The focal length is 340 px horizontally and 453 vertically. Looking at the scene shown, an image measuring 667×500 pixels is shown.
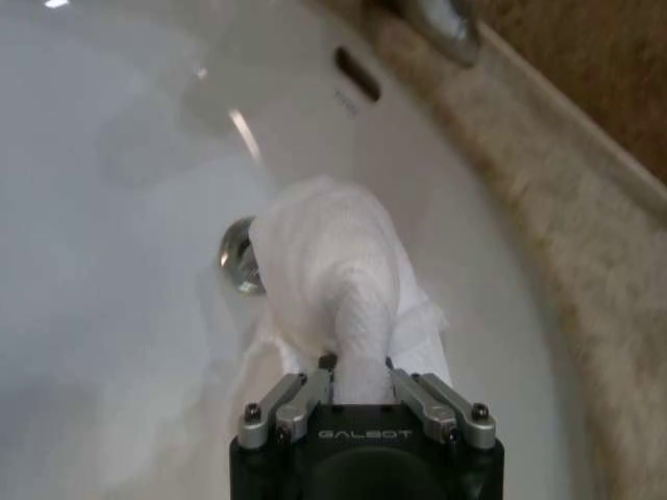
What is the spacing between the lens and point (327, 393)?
6.07 inches

